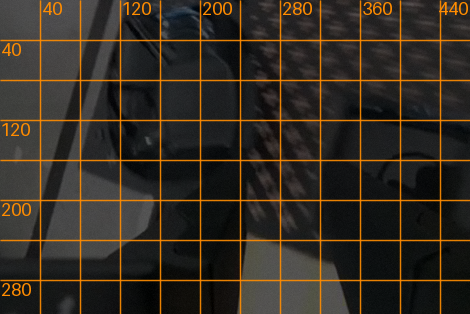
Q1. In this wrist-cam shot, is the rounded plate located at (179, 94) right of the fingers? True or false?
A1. False

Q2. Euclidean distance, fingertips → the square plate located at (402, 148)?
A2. 8.5 cm

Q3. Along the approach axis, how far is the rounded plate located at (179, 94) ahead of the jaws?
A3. 9.0 cm

